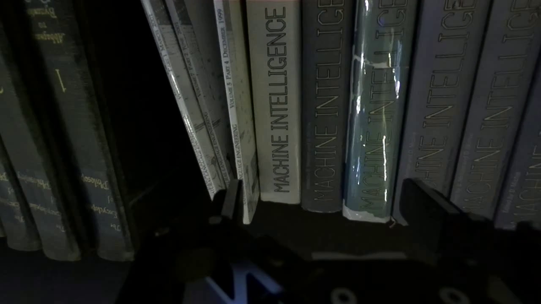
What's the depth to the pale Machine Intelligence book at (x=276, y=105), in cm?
24.8 centimeters
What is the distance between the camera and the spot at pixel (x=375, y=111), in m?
0.231 meters
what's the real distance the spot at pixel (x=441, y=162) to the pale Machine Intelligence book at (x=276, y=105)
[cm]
14.2 centimeters
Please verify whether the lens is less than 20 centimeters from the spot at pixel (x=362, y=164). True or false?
false
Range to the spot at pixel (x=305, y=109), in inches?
9.6 inches
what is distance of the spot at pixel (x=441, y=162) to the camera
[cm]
23.6 centimeters
